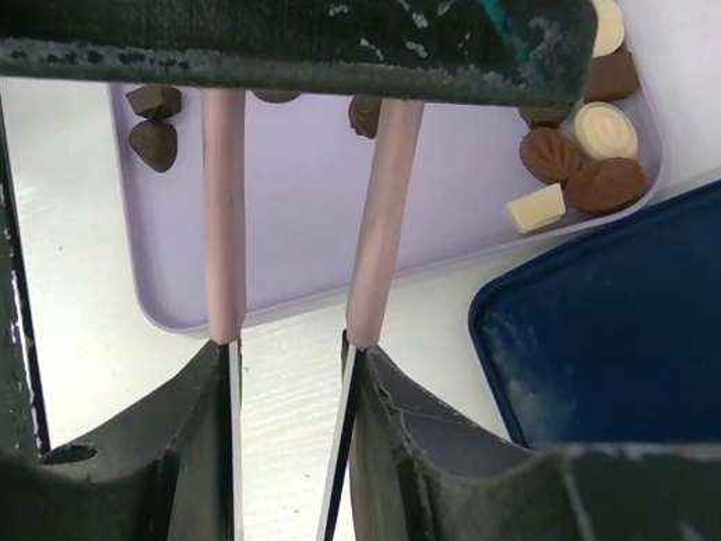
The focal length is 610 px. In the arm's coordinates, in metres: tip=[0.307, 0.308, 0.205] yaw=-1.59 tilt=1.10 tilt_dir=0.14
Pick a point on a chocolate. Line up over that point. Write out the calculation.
Chocolate: at (549, 155)
Where the gripper would land: (291, 338)
Error right in the picture ~ 0.079 m
Error up in the picture ~ 0.103 m
Picture right, in the arm's axes = (cos(yaw), sin(yaw)) = (cos(-1.59), sin(-1.59)) = (-0.019, -1.000)
Picture up, in the arm's axes = (-sin(yaw), cos(yaw)) = (1.000, -0.019)
Move = error right * picture right + error up * picture up = 0.079 * (-0.019, -1.000) + 0.103 * (1.000, -0.019) = (0.101, -0.081) m
Goal = tip + move = (0.307, 0.308) + (0.101, -0.081) = (0.408, 0.227) m
Distance to move = sqrt(0.101**2 + (-0.081)**2) = 0.129 m
Lined up to begin with (within 0.02 m)? 0.129 >= 0.02, so no
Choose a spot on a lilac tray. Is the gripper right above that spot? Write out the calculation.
Lilac tray: at (306, 153)
Where the gripper would land: (291, 338)
Error right in the picture ~ -0.055 m (measured parallel to the ground, though from here the point appears right of the landing spot)
Error up in the picture ~ 0.128 m
Picture right, in the arm's axes = (cos(yaw), sin(yaw)) = (cos(-1.59), sin(-1.59)) = (-0.019, -1.000)
Picture up, in the arm's axes = (-sin(yaw), cos(yaw)) = (1.000, -0.019)
Move = error right * picture right + error up * picture up = -0.055 * (-0.019, -1.000) + 0.128 * (1.000, -0.019) = (0.129, 0.053) m
Goal = tip + move = (0.307, 0.308) + (0.129, 0.053) = (0.436, 0.361) m
Distance to move = sqrt(0.129**2 + 0.053**2) = 0.139 m
Lined up (within 0.02 m)? 0.139 >= 0.02, so no
